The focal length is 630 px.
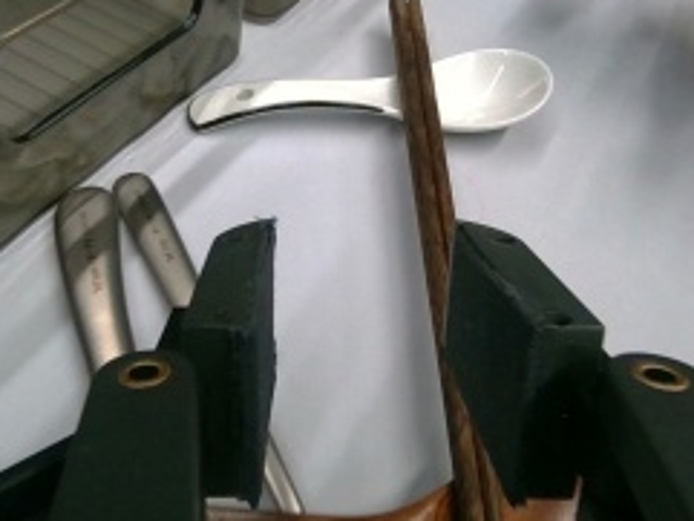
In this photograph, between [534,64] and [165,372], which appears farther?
[534,64]

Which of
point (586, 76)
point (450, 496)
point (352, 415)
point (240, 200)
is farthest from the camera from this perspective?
point (586, 76)

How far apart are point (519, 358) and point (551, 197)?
0.167 meters

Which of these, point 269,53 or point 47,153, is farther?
point 269,53

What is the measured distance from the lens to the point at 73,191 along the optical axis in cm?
18.4

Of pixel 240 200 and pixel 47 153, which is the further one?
pixel 240 200

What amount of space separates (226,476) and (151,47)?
0.152 m

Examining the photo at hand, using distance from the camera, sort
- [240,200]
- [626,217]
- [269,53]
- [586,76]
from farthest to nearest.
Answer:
1. [586,76]
2. [269,53]
3. [626,217]
4. [240,200]

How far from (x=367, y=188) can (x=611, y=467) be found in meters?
0.154

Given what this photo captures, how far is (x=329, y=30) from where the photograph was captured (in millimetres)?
272

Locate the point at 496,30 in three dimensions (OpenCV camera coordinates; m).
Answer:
(0.070, -0.109, 0.296)

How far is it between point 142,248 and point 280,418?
0.064 meters

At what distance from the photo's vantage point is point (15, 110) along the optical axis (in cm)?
15.2

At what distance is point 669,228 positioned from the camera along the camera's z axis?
23.4cm

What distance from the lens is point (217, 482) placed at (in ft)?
0.259

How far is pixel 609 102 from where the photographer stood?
27.6 cm

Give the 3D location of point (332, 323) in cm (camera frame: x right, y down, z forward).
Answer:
(-0.5, 1.8, 18.1)

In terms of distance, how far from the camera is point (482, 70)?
250mm

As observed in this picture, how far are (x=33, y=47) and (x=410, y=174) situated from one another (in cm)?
12.8

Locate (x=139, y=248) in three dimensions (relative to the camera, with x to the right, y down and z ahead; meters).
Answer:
(-0.061, -0.003, 0.180)

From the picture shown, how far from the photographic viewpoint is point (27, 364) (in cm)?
15.6

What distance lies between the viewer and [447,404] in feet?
0.526

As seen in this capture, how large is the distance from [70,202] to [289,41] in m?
0.126
